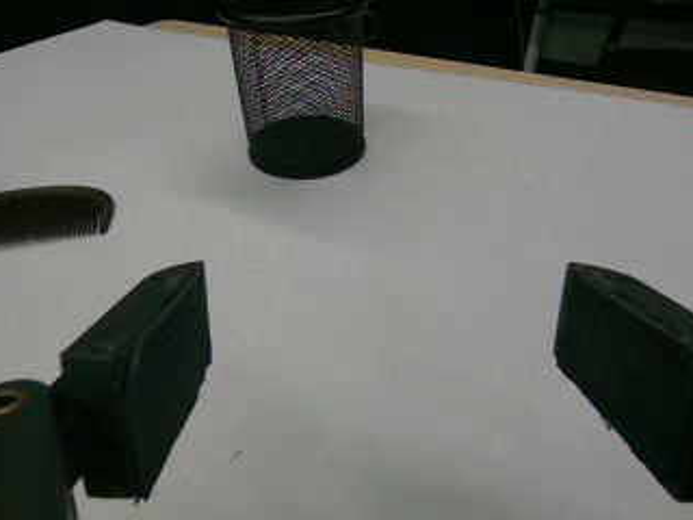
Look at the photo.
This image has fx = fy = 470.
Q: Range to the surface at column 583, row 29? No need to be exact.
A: approximately 1.48 m
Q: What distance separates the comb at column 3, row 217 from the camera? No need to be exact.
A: approximately 0.27 m
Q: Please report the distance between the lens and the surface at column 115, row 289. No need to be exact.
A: approximately 0.23 m
